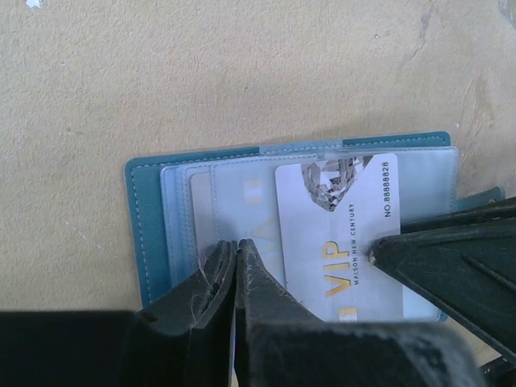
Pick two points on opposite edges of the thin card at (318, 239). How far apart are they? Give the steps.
Actual span ~ 4.6 cm
Edge pixels: (282, 241), (379, 237)
Apparent span = sqrt((379 - 282)**2 + (241 - 237)**2) = 97 px
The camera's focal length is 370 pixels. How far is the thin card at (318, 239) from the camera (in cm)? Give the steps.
Depth = focal length * actual span / apparent span = 370 * 4.6 / 97 = 17.5 cm
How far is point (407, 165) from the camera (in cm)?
16.9
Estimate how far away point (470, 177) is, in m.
0.233
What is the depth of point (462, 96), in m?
0.220
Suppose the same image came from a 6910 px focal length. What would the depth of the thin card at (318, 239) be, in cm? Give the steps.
Depth = focal length * actual span / apparent span = 6910 * 4.6 / 97 = 327.7 cm
